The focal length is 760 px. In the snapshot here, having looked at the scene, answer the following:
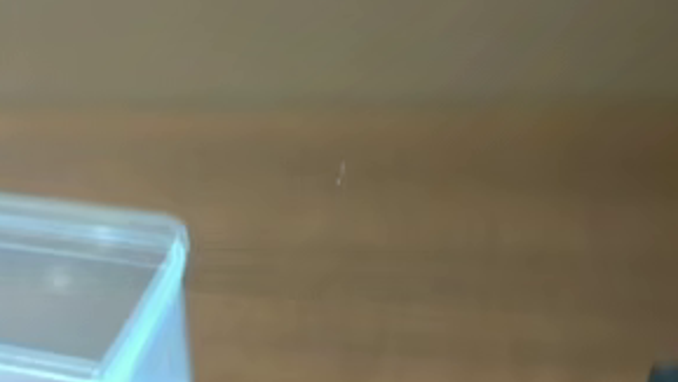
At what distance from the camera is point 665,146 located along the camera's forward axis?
22.77 inches

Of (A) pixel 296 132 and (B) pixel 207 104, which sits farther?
(B) pixel 207 104

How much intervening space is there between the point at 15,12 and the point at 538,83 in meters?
0.453

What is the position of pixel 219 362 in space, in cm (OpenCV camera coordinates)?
(-6.5, 9.1, 41.2)

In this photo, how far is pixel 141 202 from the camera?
54.4 centimetres

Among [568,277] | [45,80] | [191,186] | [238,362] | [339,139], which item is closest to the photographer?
[238,362]

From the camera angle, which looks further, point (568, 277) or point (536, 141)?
point (536, 141)

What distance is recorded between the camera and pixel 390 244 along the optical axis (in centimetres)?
49.2

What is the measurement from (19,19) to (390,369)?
0.455 m

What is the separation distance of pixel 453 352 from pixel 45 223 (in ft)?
0.717

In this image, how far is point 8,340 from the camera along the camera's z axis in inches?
15.69

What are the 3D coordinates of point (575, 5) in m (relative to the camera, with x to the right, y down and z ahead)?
(0.184, -0.146, 0.600)

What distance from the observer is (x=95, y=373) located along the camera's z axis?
0.400 metres

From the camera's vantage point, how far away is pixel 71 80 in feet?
2.194

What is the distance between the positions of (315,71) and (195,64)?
10.5 cm

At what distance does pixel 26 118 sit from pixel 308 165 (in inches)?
10.91

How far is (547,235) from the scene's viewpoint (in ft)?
1.629

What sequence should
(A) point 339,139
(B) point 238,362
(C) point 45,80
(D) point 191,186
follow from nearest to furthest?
(B) point 238,362 < (D) point 191,186 < (A) point 339,139 < (C) point 45,80

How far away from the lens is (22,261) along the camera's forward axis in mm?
357

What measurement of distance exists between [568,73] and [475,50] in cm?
7.9

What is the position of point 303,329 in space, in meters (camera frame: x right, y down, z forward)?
(-0.021, 0.076, 0.431)

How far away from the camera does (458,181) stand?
553 mm
